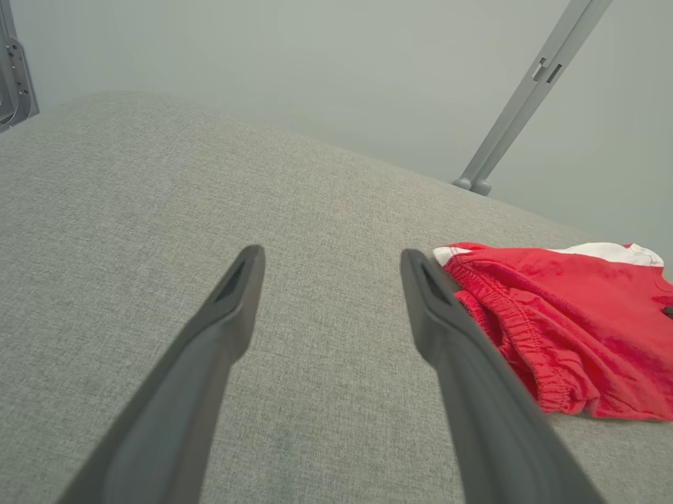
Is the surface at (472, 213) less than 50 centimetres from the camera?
yes
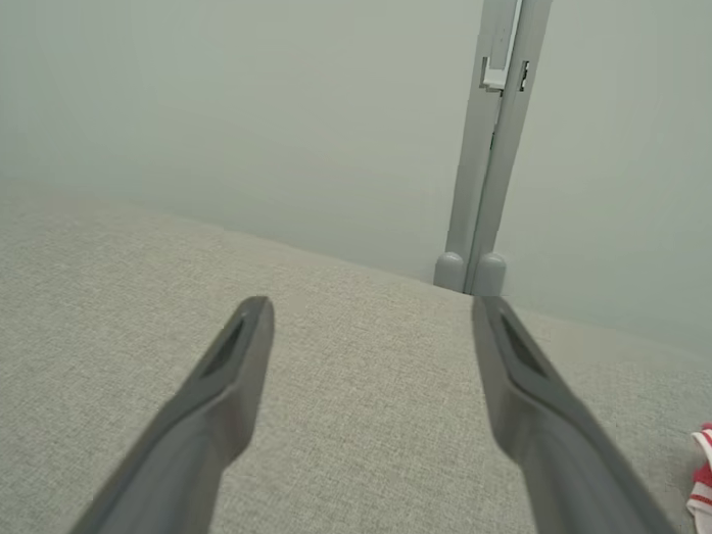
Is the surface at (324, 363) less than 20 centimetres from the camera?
no
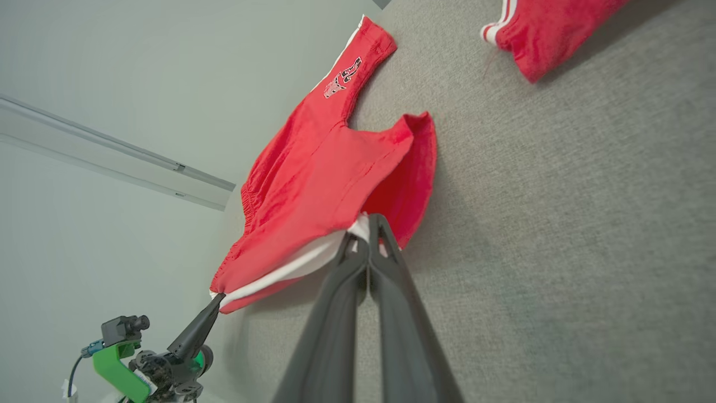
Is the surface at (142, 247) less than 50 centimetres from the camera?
no
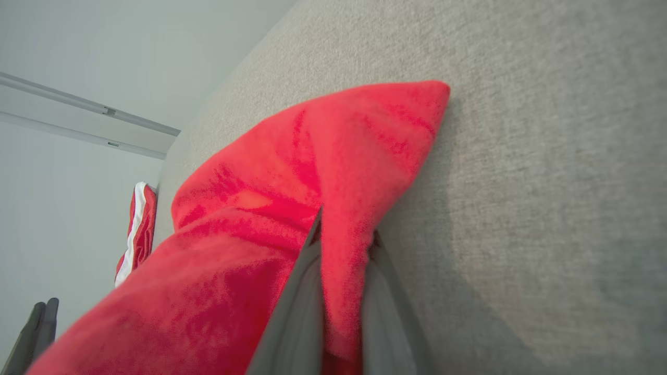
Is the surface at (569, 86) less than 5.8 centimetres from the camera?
no
